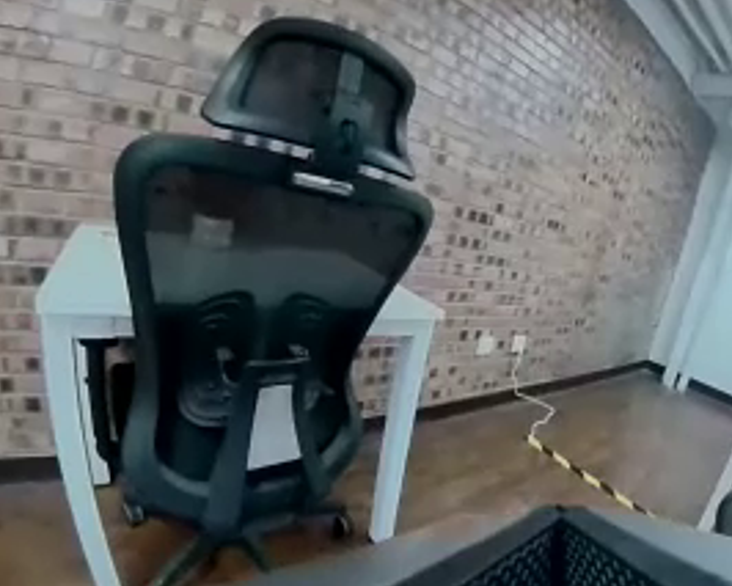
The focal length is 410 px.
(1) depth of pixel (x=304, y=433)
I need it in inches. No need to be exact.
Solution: Depth: 32 inches.
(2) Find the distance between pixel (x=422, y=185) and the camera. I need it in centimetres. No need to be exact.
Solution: About 155 centimetres.
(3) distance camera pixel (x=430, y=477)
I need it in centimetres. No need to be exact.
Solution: 151 centimetres, roughly.
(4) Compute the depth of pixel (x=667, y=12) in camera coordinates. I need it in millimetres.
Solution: The camera is 1787 millimetres from pixel (x=667, y=12).
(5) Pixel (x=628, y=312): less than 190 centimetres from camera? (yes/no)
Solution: no
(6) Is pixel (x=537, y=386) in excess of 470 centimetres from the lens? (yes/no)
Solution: no
